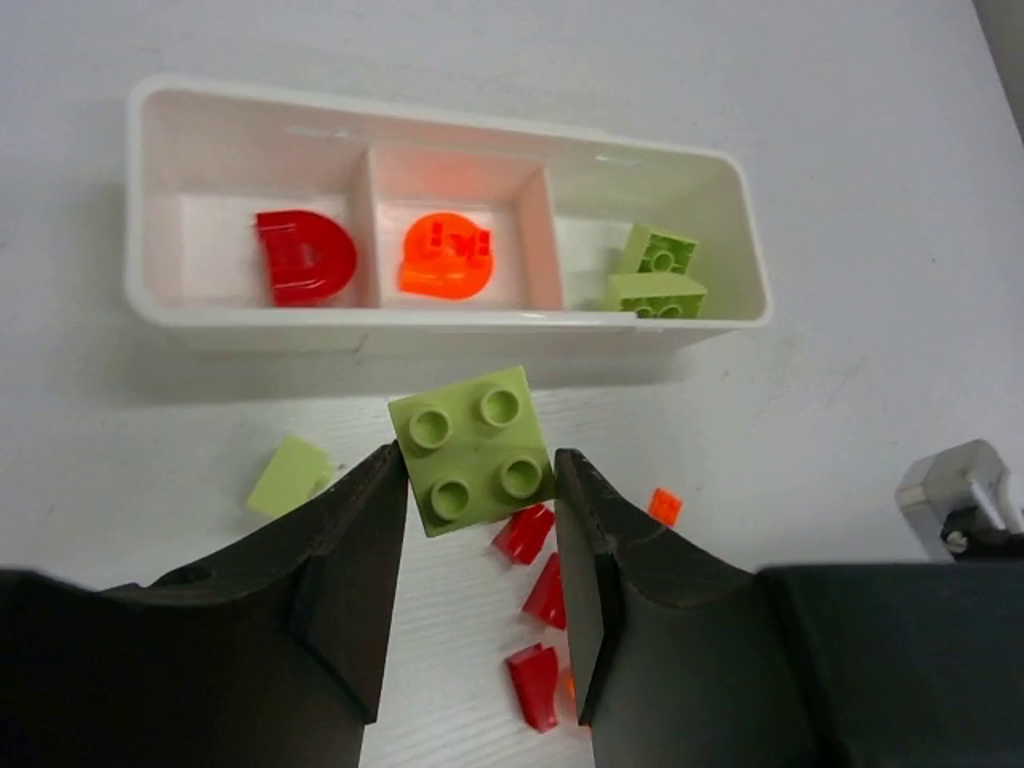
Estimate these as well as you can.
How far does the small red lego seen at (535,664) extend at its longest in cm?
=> 3.6 centimetres
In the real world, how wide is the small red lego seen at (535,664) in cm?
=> 1.8 centimetres
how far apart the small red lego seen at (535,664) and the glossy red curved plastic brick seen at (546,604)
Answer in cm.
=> 2.7 centimetres
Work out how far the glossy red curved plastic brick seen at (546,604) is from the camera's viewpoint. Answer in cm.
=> 28.9 centimetres
